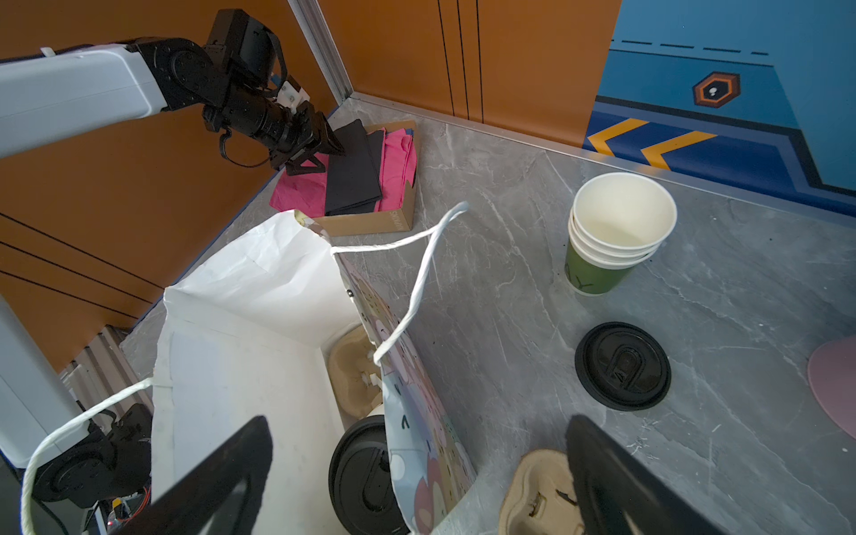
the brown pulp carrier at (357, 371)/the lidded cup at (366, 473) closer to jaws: The lidded cup.
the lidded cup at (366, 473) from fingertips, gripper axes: Left by 0.04 m; down by 0.16 m; forward by 0.08 m.
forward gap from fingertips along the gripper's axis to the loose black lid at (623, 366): 0.19 m.
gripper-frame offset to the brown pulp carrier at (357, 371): Left by 0.09 m; down by 0.22 m; forward by 0.25 m.
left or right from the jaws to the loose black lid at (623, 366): Right.
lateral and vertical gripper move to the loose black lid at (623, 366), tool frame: Right by 0.22 m; down by 0.16 m.
